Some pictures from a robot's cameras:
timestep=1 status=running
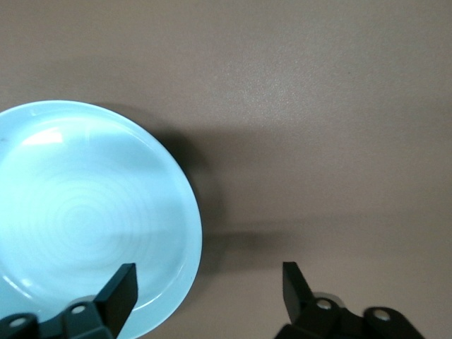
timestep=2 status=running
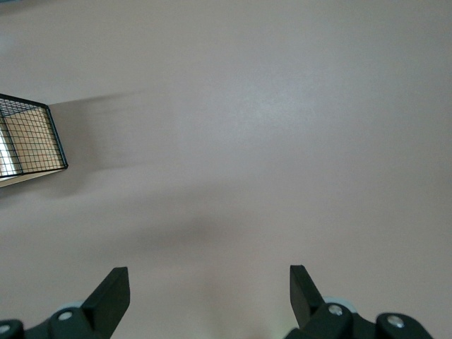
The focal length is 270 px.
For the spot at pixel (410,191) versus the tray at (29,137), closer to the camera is the tray at (29,137).
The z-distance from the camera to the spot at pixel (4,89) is 25.4 inches.
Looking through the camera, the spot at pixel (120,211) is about 26.5 inches away.
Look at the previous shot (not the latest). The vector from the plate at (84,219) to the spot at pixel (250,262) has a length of 5.1 inches.
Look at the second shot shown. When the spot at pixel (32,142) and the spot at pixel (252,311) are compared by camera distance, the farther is the spot at pixel (252,311).
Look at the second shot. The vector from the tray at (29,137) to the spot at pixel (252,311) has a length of 25.7 inches.
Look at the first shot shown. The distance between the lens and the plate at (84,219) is 8.1 inches.
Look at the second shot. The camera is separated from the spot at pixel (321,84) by 24.8 inches.
